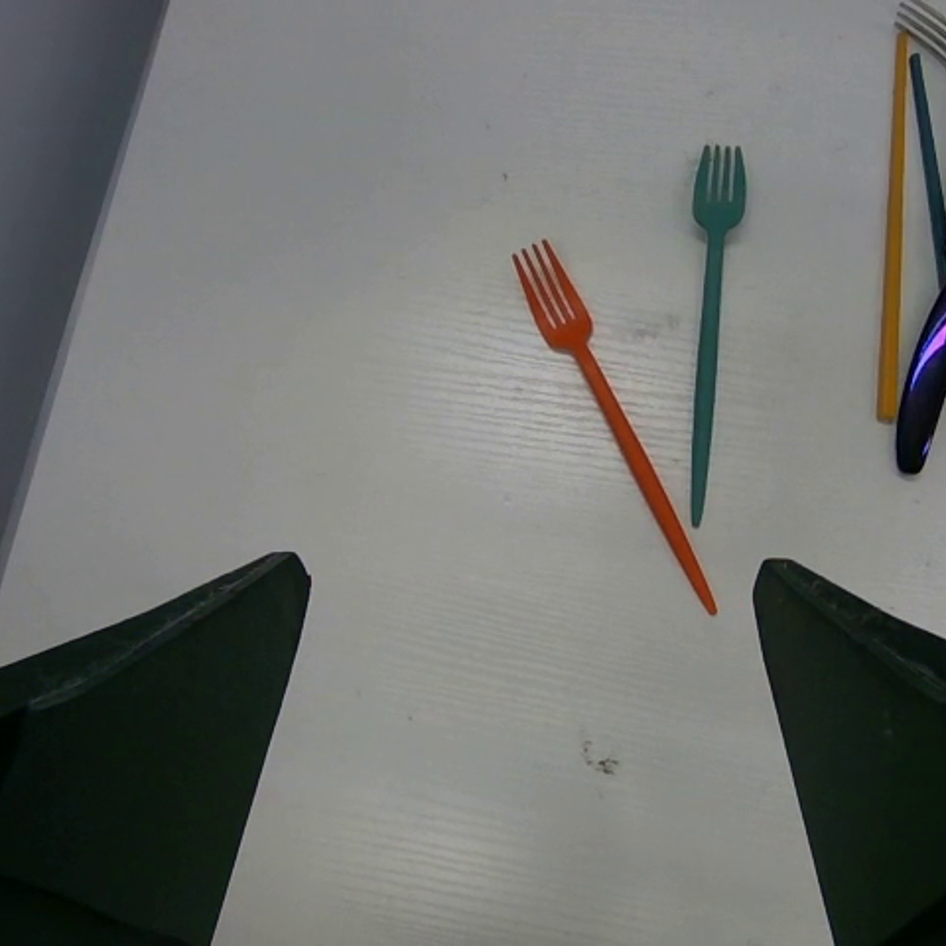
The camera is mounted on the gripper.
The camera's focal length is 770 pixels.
**If a laser dot intended for the slim orange plastic fork near (562, 320) fell on the slim teal plastic fork near (720, 172), would the dot be off to the left or right of where it should be?**
right

**To move the view from the slim teal plastic fork near (720, 172) over to the slim orange plastic fork near (562, 320), should the camera pan left or right?**
left

